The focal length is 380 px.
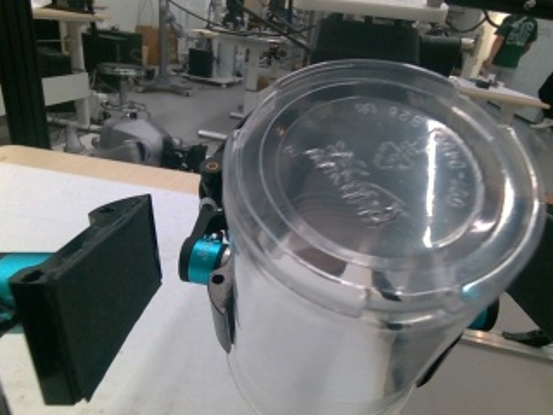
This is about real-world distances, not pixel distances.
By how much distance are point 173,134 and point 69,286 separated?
9.578 ft

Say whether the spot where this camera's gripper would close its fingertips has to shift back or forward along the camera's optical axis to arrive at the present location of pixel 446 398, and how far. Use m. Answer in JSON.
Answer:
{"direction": "forward", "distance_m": 0.164}

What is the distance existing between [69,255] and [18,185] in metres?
0.51

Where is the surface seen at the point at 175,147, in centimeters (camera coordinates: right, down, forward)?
(-54.6, -32.3, 206.4)

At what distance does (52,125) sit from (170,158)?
995mm

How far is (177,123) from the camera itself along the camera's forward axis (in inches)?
120.85

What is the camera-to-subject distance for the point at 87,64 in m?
3.09

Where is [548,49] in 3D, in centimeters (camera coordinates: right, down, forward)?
(289.3, -168.1, 382.0)

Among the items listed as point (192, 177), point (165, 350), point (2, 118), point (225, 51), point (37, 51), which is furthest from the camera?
point (225, 51)

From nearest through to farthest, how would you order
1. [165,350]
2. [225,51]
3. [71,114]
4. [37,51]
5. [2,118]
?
[165,350] < [37,51] < [2,118] < [71,114] < [225,51]

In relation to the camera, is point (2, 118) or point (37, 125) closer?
point (37, 125)

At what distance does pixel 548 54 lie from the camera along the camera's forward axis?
3.84m

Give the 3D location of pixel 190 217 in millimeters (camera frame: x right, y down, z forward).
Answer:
(-106, 12, 474)

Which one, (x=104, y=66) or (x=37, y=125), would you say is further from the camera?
(x=104, y=66)

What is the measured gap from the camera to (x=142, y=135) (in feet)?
6.60

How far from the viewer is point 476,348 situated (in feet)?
1.09

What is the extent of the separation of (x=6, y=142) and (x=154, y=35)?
2.61 metres

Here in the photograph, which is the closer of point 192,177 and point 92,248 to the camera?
point 92,248

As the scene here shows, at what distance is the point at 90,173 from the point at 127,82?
9.089 ft

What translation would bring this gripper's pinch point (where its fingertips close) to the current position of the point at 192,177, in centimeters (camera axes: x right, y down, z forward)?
(-15.0, -5.7, 50.5)

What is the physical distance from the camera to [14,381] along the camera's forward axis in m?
0.25

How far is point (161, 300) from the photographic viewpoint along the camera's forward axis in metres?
0.34

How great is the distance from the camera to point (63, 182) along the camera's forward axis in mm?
514

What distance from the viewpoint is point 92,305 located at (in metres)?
0.07

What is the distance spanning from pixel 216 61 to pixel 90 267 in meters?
4.86

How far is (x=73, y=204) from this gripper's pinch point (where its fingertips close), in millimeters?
438

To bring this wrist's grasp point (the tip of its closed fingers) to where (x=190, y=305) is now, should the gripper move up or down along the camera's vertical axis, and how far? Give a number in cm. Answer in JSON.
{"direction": "down", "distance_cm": 7.8}
